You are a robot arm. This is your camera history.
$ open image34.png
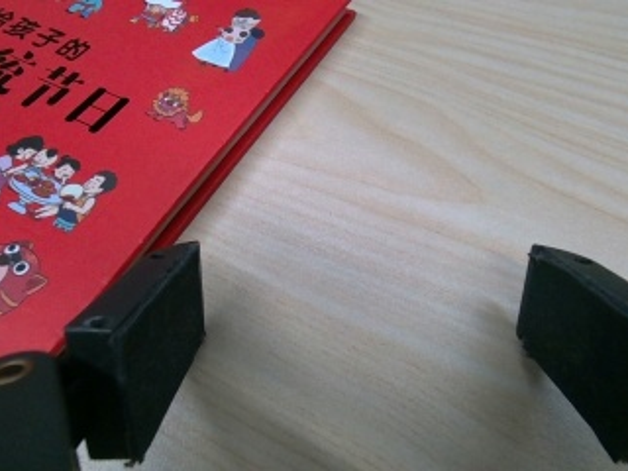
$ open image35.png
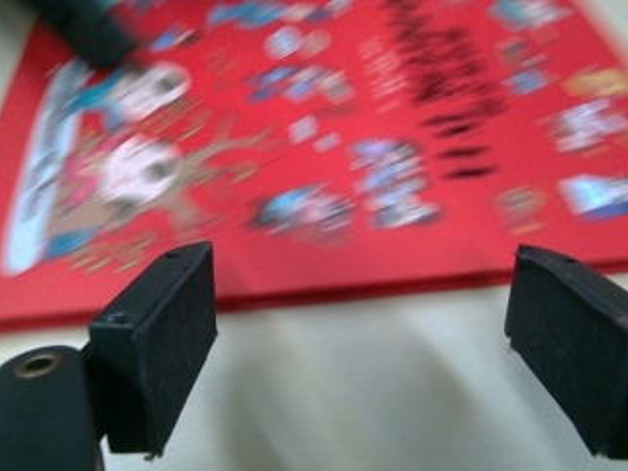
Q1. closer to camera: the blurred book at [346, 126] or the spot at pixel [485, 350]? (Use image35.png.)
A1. the spot at pixel [485, 350]

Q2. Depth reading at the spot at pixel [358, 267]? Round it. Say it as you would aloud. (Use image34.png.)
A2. eleven centimetres

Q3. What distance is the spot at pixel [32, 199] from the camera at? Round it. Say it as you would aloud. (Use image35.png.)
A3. thirteen centimetres

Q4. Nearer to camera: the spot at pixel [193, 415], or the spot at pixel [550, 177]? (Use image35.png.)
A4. the spot at pixel [193, 415]

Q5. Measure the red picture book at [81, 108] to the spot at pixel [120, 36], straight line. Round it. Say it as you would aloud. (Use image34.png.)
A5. three centimetres

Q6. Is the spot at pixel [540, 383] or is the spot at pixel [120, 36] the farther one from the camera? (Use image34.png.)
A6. the spot at pixel [120, 36]

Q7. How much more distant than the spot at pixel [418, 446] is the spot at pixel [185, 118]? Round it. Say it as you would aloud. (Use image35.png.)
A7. four centimetres

